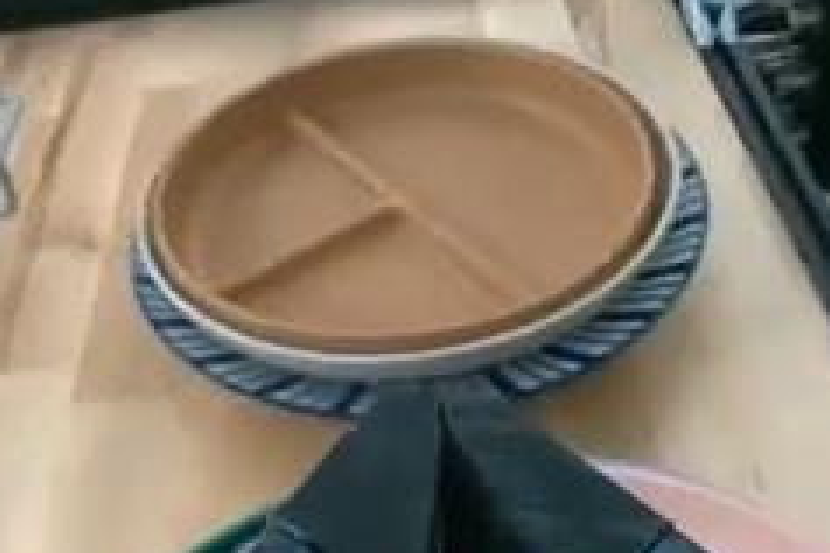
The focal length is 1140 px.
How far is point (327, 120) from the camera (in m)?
0.477
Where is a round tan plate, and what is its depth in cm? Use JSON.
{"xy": [411, 190], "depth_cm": 43.7}
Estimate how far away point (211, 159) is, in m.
0.449
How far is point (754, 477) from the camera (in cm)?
34.9
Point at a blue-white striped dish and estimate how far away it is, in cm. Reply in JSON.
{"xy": [569, 358], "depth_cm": 35.0}
